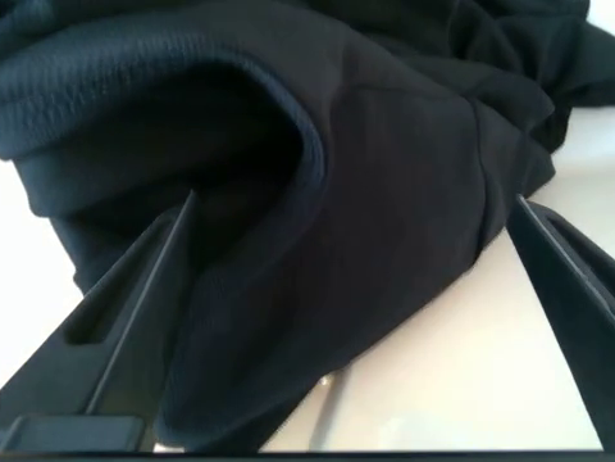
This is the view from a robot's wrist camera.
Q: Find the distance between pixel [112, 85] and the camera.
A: Roughly 10.7 cm.
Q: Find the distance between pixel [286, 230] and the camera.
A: Roughly 13.3 cm.
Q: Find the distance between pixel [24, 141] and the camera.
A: Roughly 10.7 cm.
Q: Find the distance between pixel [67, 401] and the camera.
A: Roughly 8.1 cm.
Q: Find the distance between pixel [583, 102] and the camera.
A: Roughly 30.2 cm.
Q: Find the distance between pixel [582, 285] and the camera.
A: Roughly 10.4 cm.
